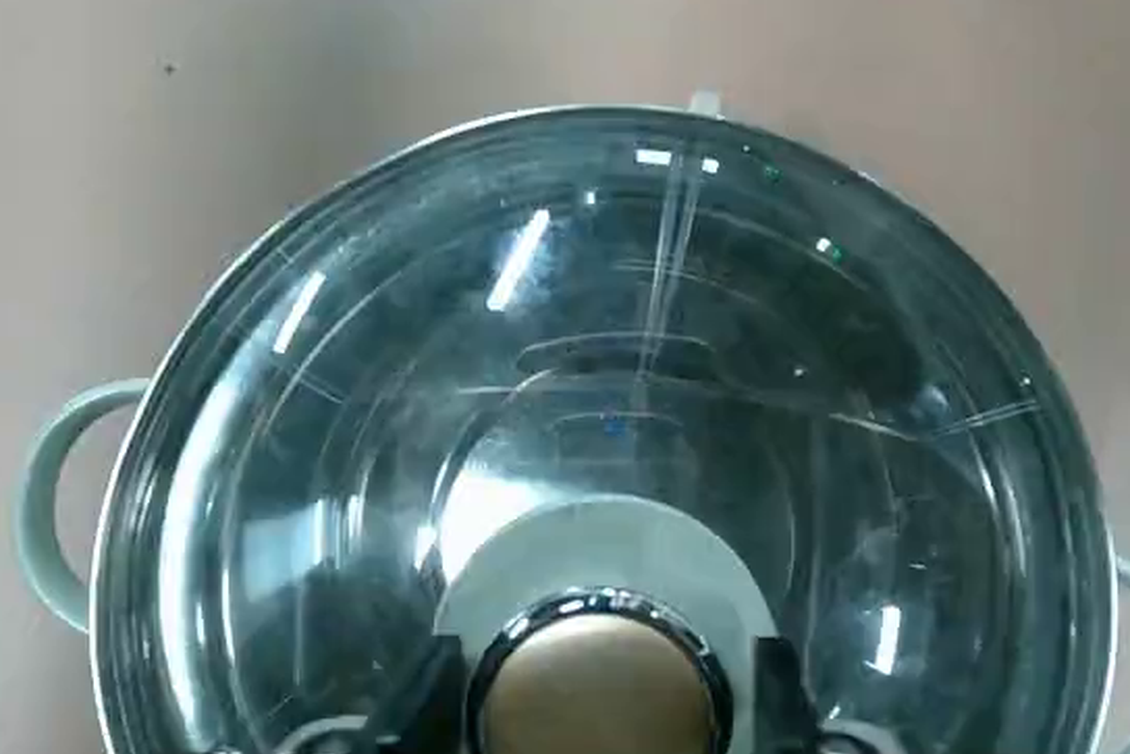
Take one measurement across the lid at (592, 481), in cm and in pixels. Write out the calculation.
Real span ≈ 22.4 cm
Endpoints: (157, 381), (1109, 600)
Span in the image = √((1109 - 157)² + (600 - 381)²) = 977 px
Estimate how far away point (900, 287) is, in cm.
19.0
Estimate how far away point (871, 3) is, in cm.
32.5
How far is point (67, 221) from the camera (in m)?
0.318
